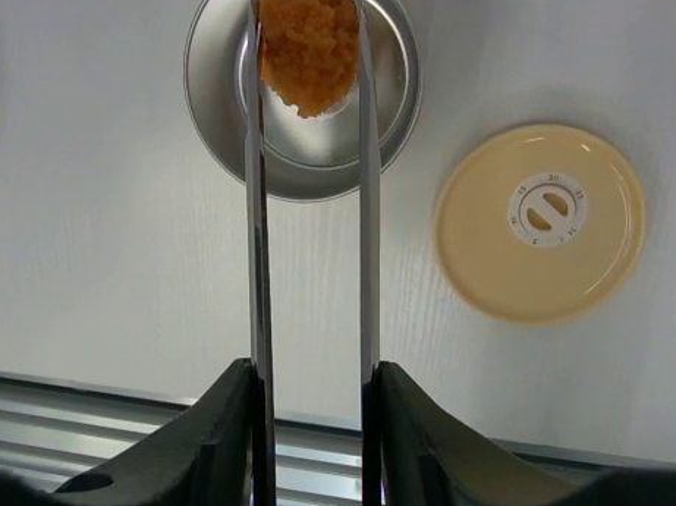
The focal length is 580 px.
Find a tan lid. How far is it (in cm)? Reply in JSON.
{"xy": [538, 226], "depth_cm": 32.2}
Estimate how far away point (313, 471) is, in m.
0.419
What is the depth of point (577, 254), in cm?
32.3
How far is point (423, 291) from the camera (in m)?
0.357
